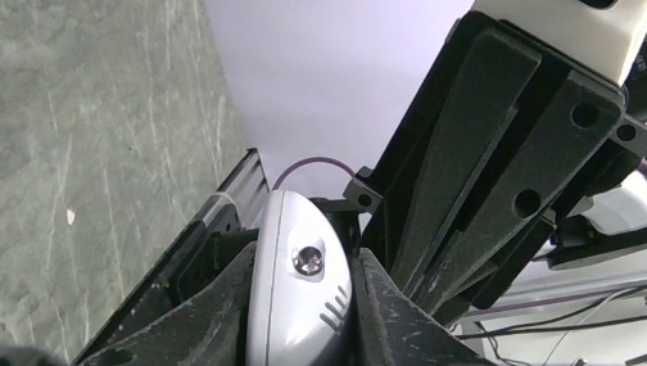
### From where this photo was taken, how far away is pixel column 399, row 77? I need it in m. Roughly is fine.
0.76

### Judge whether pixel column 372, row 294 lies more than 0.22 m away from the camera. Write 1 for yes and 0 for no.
0

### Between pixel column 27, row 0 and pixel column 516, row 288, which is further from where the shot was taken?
pixel column 516, row 288

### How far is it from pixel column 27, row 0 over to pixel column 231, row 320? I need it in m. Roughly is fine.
0.33

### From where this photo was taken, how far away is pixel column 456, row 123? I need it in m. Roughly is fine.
0.18

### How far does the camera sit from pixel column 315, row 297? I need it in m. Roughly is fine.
0.10

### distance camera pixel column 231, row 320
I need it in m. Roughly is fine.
0.09

